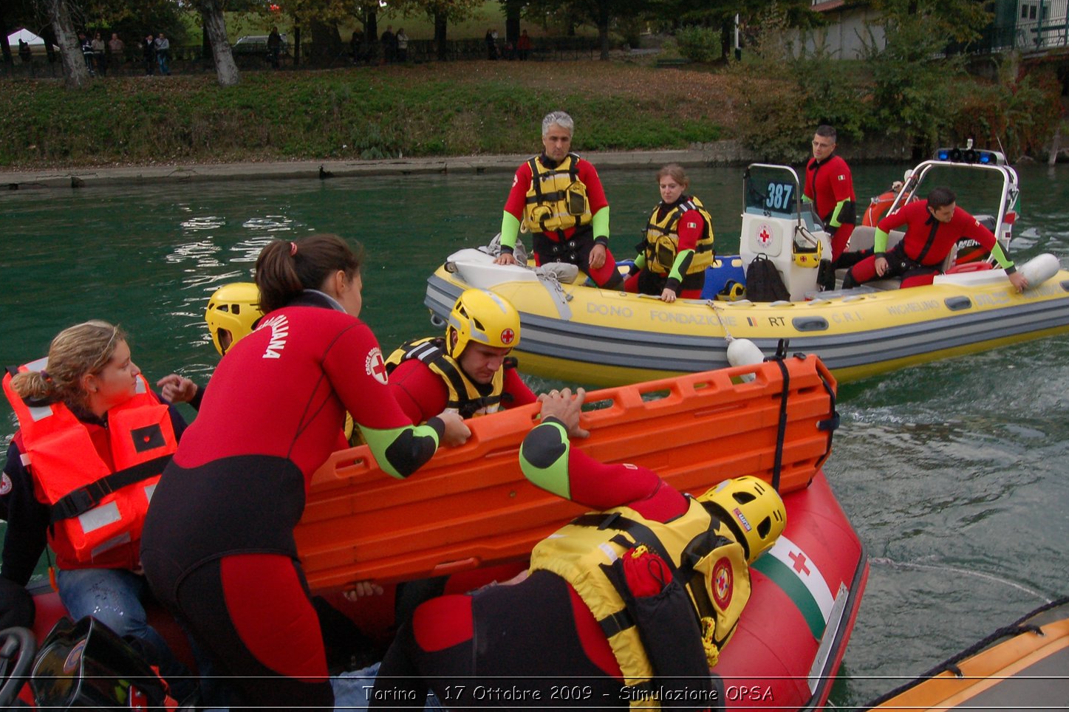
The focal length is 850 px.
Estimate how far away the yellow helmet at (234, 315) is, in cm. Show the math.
Opposite edges: (223, 285), (223, 355)
True size ≈ 29.6 cm
Size in pixels = 355 - 285 = 70 px
Distance from the camera = focal length · true size / size in pixels = 850 · 29.6 / 70 = 359.4 cm
